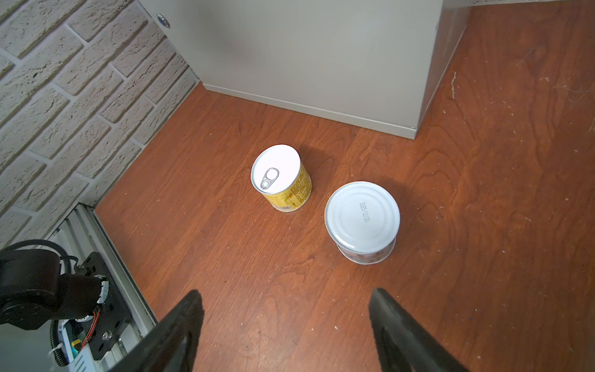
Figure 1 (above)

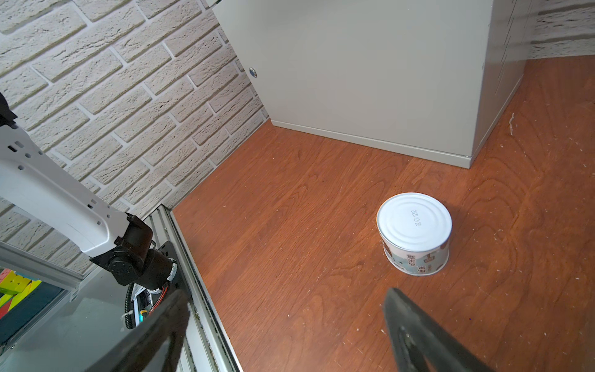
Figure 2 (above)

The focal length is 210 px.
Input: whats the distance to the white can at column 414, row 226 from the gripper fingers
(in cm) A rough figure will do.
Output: 21
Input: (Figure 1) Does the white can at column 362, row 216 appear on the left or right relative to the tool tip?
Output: right
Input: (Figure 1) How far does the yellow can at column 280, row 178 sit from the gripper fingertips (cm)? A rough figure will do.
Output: 20
